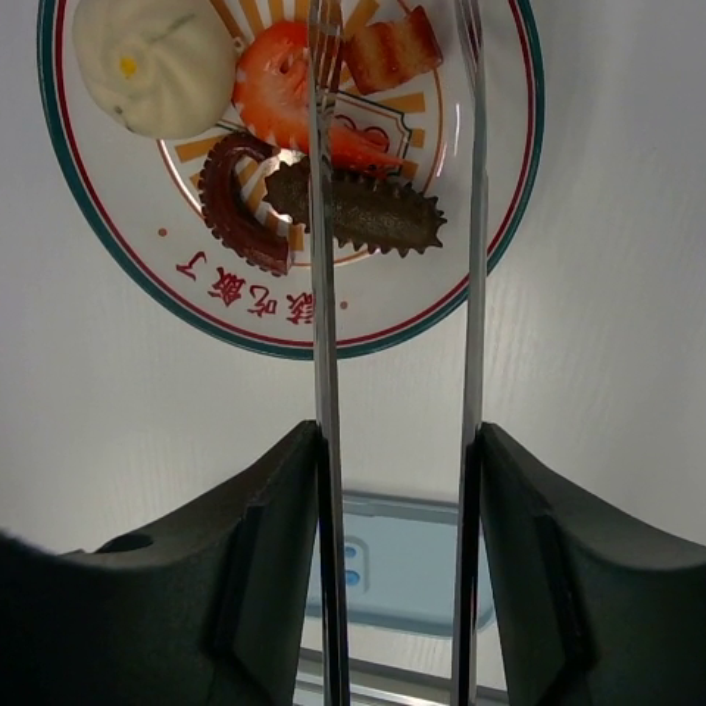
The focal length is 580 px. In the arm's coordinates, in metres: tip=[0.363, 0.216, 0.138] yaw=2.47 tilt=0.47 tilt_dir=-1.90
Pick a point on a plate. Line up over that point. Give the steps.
Plate: at (131, 183)
Where the gripper would land: (442, 302)
Error right in the image: about -0.139 m
Error up in the image: about 0.047 m
Image right, in the arm's axes = (cos(yaw), sin(yaw)) = (cos(2.47), sin(2.47)) = (-0.783, 0.622)
Image up, in the arm's axes = (-sin(yaw), cos(yaw)) = (-0.622, -0.783)
Move = error right * image right + error up * image up = -0.139 * (-0.783, 0.622) + 0.047 * (-0.622, -0.783) = (0.080, -0.123) m
New position = tip + move = (0.363, 0.216) + (0.080, -0.123) = (0.443, 0.093) m
Length of the move = sqrt(0.080^2 + (-0.123)^2) = 0.147 m
Lined up to begin with (within 0.02 m)? 0.147 >= 0.02, so no
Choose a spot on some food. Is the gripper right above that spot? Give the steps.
Food: at (155, 58)
Where the gripper would land: (442, 302)
Error right in the image: about -0.100 m
Error up in the image: about 0.093 m
Image right, in the arm's axes = (cos(yaw), sin(yaw)) = (cos(2.47), sin(2.47)) = (-0.783, 0.622)
Image up, in the arm's axes = (-sin(yaw), cos(yaw)) = (-0.622, -0.783)
Move = error right * image right + error up * image up = -0.100 * (-0.783, 0.622) + 0.093 * (-0.622, -0.783) = (0.020, -0.135) m
New position = tip + move = (0.363, 0.216) + (0.020, -0.135) = (0.383, 0.081) m
Length of the move = sqrt(0.020^2 + (-0.135)^2) = 0.136 m
Lined up (within 0.02 m)? 0.136 >= 0.02, so no
